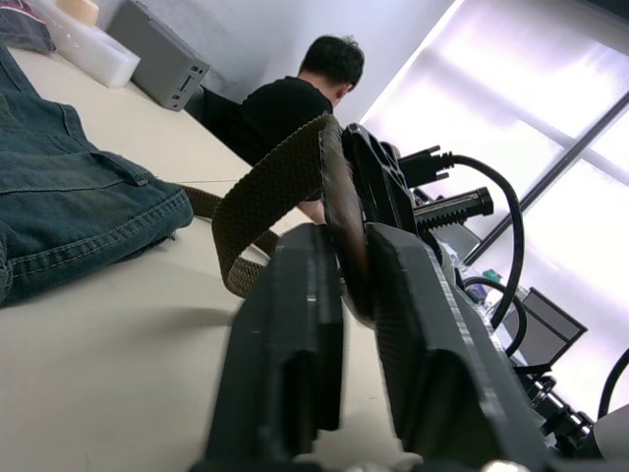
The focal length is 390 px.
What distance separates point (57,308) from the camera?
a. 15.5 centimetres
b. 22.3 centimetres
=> b
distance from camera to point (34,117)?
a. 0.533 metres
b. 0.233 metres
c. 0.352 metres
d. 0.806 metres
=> c
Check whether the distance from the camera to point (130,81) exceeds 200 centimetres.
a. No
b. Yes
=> a
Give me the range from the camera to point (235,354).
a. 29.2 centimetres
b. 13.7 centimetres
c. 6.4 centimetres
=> c
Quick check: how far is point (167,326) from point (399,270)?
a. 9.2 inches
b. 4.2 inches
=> a
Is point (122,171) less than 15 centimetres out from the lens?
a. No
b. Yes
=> a
